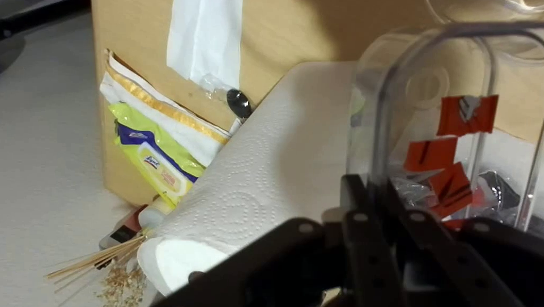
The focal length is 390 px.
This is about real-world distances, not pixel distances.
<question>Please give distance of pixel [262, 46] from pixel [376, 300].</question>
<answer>Approx. 45.6 cm</answer>
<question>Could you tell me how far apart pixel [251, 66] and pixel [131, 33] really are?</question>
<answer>Approx. 20.7 cm</answer>
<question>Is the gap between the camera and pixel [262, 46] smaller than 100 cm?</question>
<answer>Yes</answer>
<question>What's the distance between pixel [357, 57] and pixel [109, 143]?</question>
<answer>Approx. 52.2 cm</answer>
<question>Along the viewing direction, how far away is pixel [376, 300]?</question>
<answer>Approx. 8.1 cm</answer>
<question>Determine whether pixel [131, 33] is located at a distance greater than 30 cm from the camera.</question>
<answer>Yes</answer>
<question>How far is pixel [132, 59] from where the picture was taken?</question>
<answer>Approx. 62.7 cm</answer>
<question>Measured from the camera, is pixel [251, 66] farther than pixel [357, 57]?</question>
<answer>Yes</answer>
